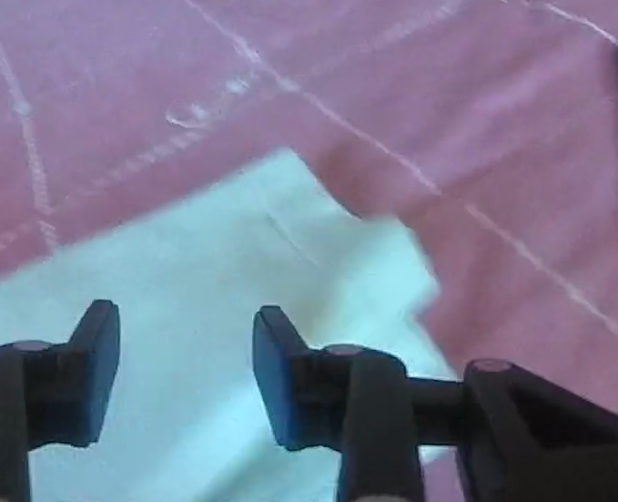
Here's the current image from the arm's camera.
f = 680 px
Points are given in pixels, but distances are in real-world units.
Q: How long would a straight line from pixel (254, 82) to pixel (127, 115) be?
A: approximately 7.8 cm
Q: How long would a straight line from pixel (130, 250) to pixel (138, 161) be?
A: approximately 7.8 cm
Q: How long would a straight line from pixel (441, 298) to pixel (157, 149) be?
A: approximately 18.4 cm
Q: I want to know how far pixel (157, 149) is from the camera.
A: approximately 34.7 cm
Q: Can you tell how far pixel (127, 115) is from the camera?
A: approximately 38.2 cm
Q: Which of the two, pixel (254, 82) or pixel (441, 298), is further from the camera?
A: pixel (254, 82)
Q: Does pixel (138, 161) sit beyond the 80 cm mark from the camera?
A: no
